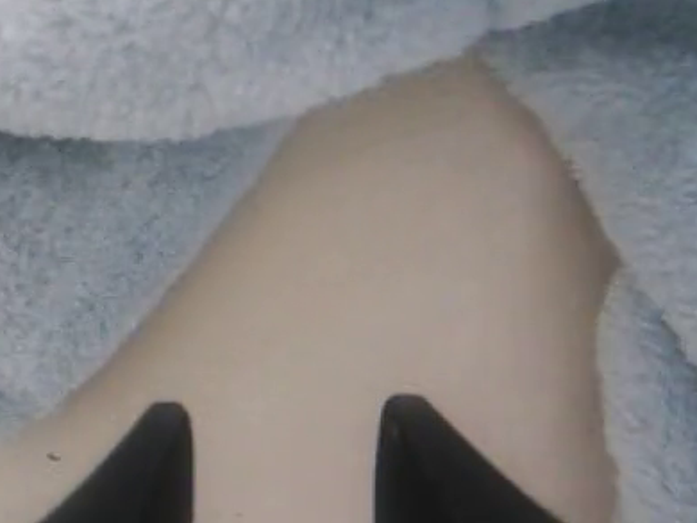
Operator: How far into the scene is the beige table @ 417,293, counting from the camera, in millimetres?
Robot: 193 millimetres
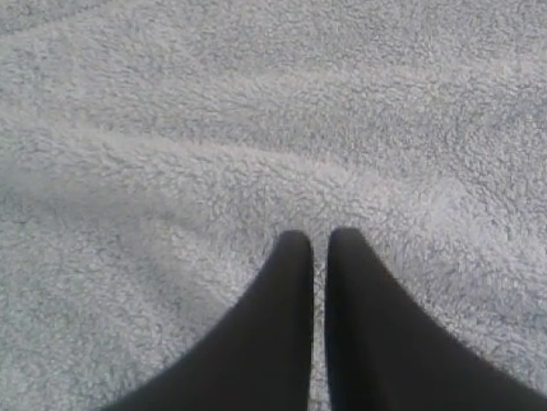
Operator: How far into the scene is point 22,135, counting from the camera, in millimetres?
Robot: 236 millimetres
